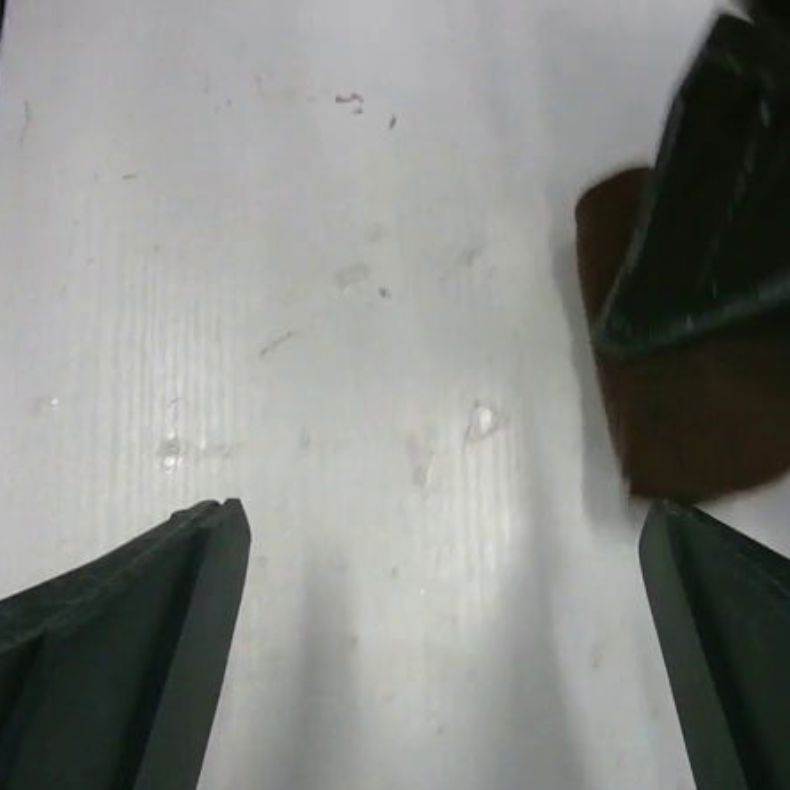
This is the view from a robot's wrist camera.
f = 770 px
### Sideways distance, fingertips to the brown fabric at (721, 407)? Tell me briefly.
7.2 centimeters to the right, more or less.

### Going 10 centimeters along the direction the fingers point: short of the brown fabric at (721, 407) still?
No.

